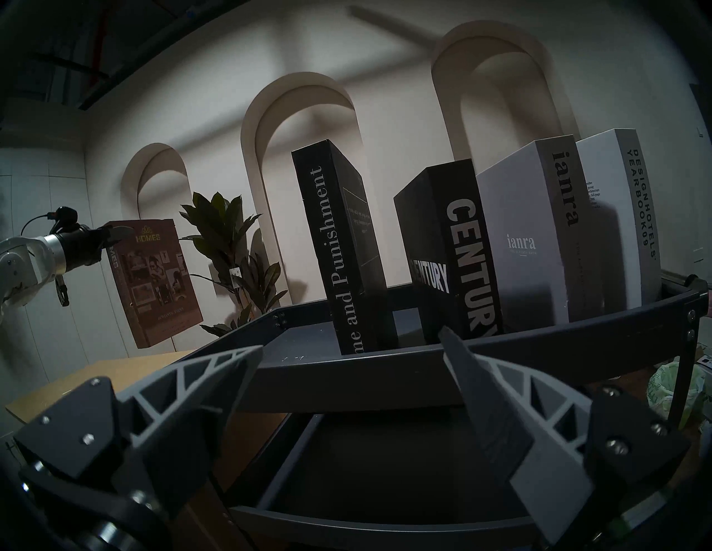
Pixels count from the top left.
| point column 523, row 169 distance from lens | 25 cm |
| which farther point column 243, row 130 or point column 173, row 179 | point column 173, row 179 |
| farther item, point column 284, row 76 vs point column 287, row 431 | point column 284, row 76 |
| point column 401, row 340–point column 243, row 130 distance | 190 cm |
